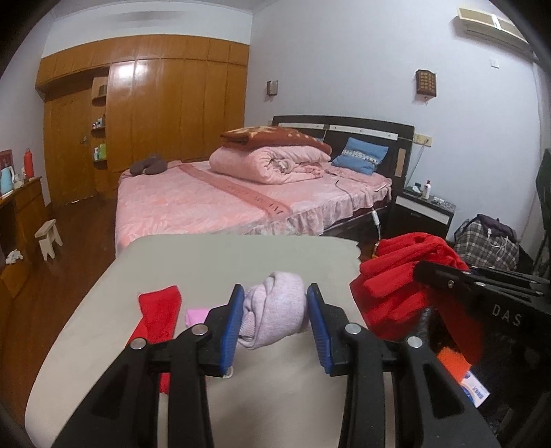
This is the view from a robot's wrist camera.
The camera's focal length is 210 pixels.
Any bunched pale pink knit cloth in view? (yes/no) yes
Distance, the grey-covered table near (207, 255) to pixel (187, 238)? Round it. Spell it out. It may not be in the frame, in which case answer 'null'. nine centimetres
